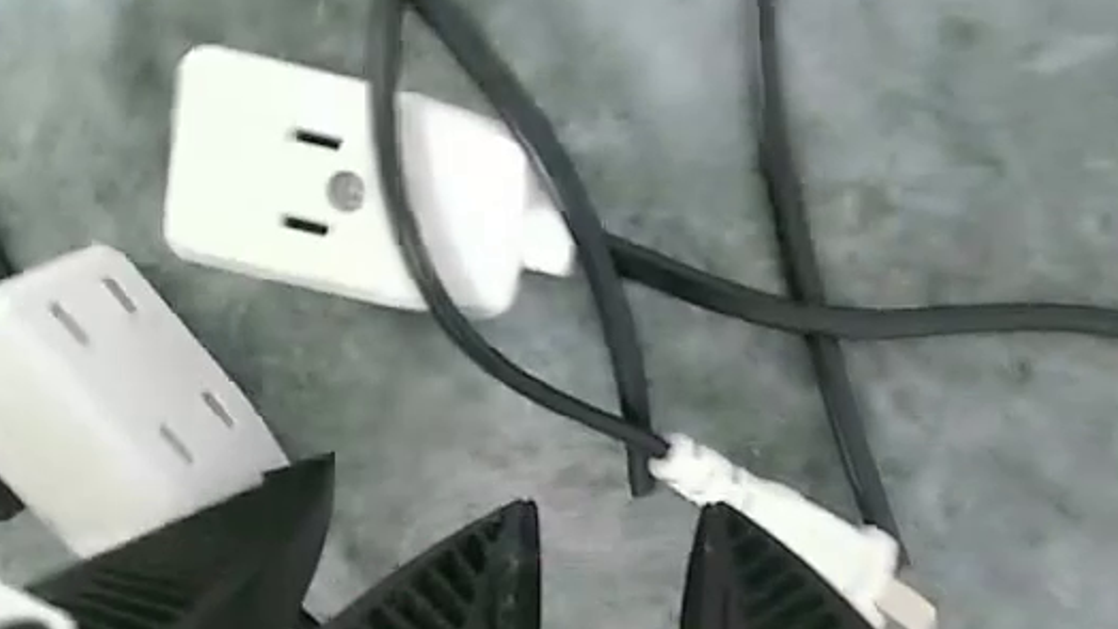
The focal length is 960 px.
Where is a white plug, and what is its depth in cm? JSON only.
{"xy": [852, 557], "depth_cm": 15.1}
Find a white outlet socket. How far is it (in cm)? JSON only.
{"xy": [65, 372], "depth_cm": 13.2}
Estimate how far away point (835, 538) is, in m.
0.15
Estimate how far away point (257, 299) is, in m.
0.16
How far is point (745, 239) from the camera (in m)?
0.16
